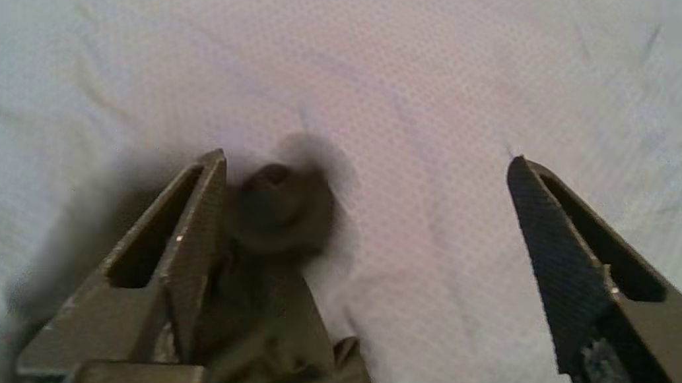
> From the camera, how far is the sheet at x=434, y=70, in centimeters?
Around 34.4cm.
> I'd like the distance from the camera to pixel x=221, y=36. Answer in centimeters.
Around 32.1cm.
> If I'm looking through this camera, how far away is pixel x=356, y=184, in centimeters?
Around 29.2cm.
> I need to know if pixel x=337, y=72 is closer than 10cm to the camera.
No.
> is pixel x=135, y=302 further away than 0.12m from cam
No.
